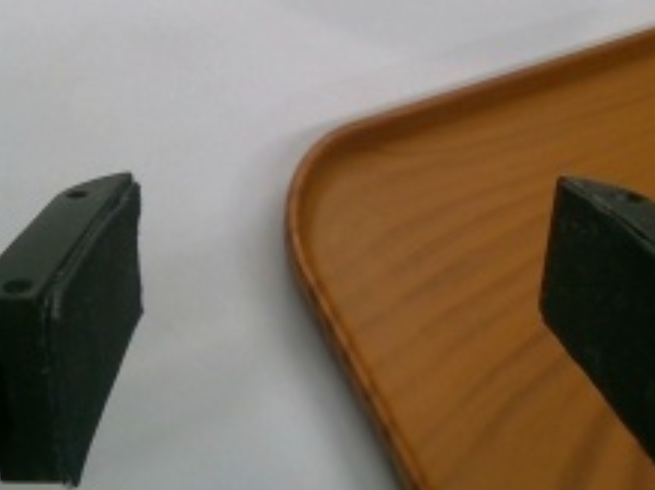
**Which one is more in the foreground, point <477, 398> or point <387, 28>? Use a full sentence.**
Looking at point <477, 398> and point <387, 28>, what sits nearer the lens is point <477, 398>.

**Which is the closer of the two, point <515, 22> or point <216, 473>? Use a full sentence.**
Measured from the camera, the closer of point <515, 22> and point <216, 473> is point <216, 473>.

**Could you estimate how far point <40, 88> is from the camera, in millimeters? Use a full sentence.**
The range from the camera to point <40, 88> is 165 mm.

**How much is the distance from point <477, 398> to point <515, 22>, in millimeters? Use a full sentence.**
Point <515, 22> lies at a distance from point <477, 398> of about 140 mm.

**What's the camera's distance to point <19, 180>, in millimeters? Use a full sentence.**
Along the camera's viewing axis, point <19, 180> is 153 mm out.

